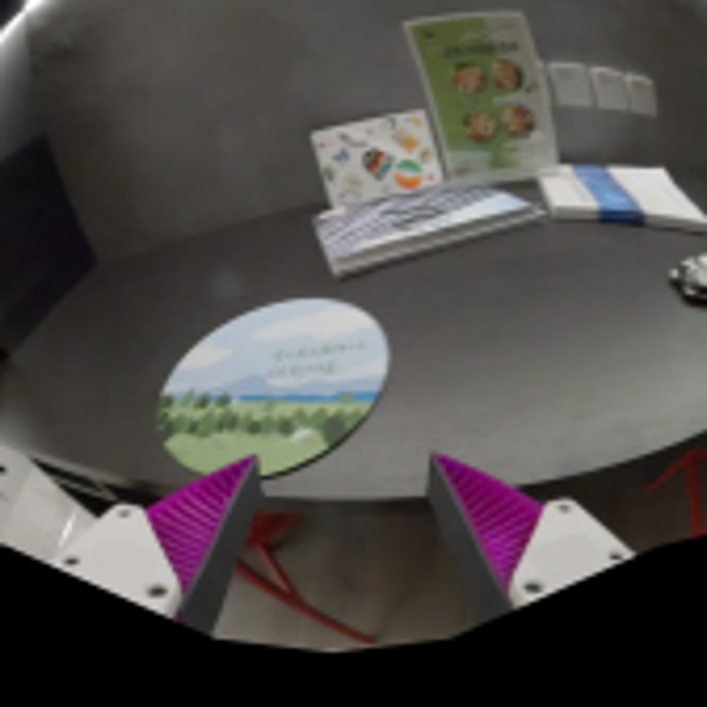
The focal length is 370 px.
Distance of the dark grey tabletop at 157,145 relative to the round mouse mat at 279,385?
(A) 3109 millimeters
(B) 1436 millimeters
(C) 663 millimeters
(C)
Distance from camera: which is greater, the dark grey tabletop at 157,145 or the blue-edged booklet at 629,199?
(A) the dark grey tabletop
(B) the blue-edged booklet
(A)
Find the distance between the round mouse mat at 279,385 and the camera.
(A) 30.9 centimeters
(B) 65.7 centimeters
(A)
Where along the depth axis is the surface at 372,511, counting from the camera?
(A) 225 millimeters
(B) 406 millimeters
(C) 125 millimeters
(A)
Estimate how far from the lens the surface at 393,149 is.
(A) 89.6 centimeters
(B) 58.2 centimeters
(B)
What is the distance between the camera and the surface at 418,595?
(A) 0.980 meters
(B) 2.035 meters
(A)
